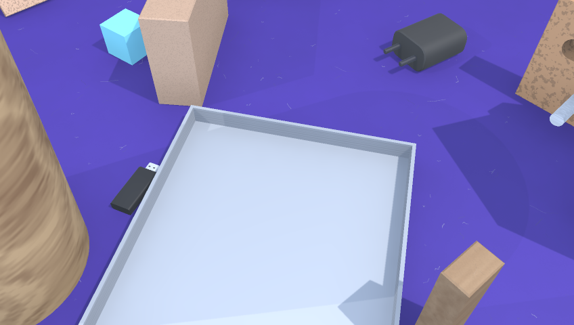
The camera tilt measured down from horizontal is 50°.
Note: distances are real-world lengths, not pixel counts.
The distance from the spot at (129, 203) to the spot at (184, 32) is 11.8 centimetres.
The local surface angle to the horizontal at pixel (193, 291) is 0°.
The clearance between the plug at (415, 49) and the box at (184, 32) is 13.9 centimetres.
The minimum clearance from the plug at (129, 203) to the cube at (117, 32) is 11.4 centimetres.
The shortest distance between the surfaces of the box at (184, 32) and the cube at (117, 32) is 2.0 centimetres.
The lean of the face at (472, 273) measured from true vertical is 90°.
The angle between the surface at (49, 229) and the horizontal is 87°.
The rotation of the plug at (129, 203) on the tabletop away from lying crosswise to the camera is 67°.
